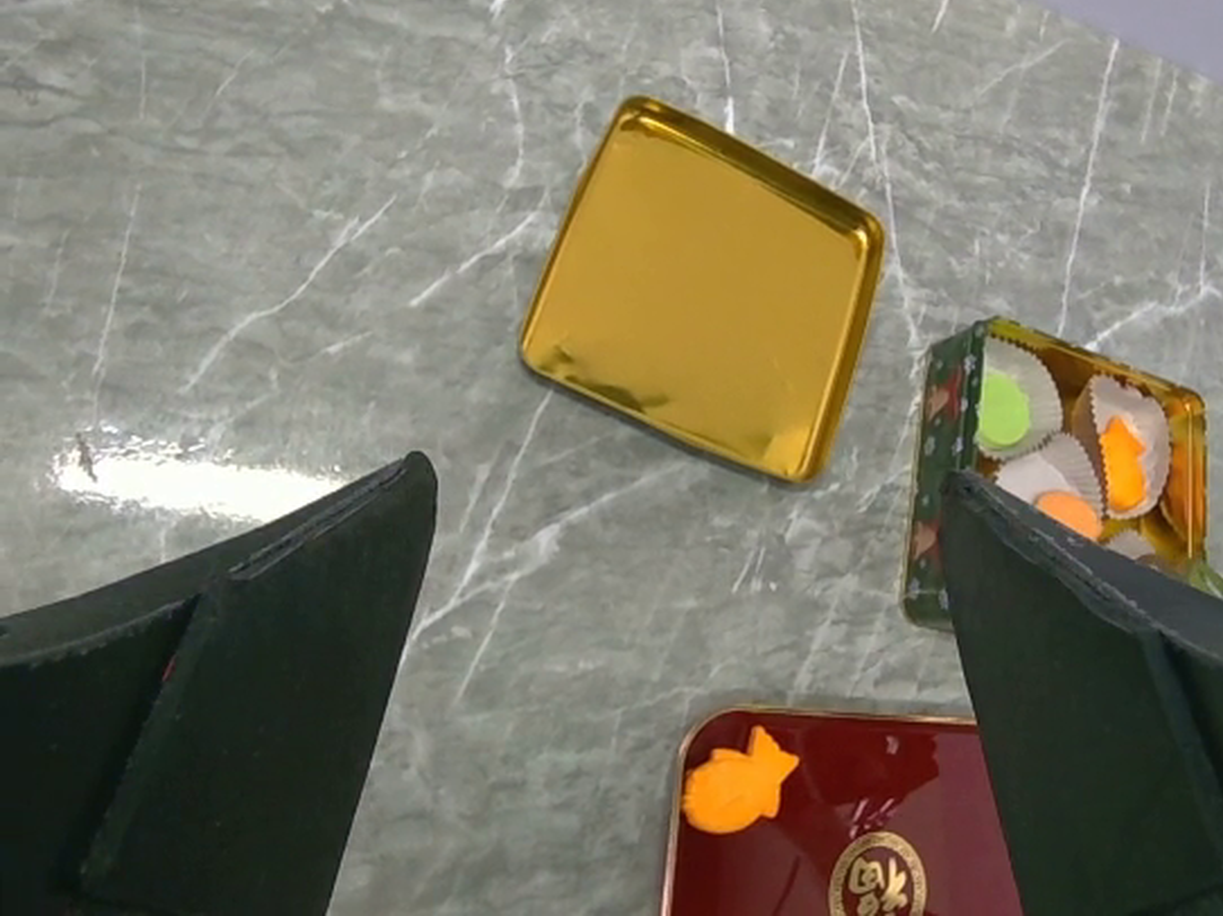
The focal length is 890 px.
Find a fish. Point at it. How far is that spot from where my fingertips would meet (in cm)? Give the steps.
Where the fingertips would meet: at (683, 485), depth ≈ 14.9 cm
Fish: at (734, 790), depth ≈ 40.7 cm
Ahead = object depth - fingertip depth = 40.7 - 14.9 = 25.8 cm
Right of the fingertips ≈ 1.3 cm
Down from the fingertips ≈ 17.2 cm
Total distance = √(ahead² + right² + down²) = √(25.8² + 1.3² + 17.2²) = 31.0 cm
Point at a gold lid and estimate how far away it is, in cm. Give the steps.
Pixel: (709, 283)
Edge pixels: (564, 222), (856, 358)
Span in pixels = √((856 - 564)² + (358 - 222)²) = 322 px
Physical span ≈ 18.0 cm
Distance = focal length × physical span / span in pixels = 890 × 18.0 / 322 = 49.8 cm
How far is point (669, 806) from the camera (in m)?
0.412
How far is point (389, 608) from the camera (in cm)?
13.1
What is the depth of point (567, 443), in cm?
43.8
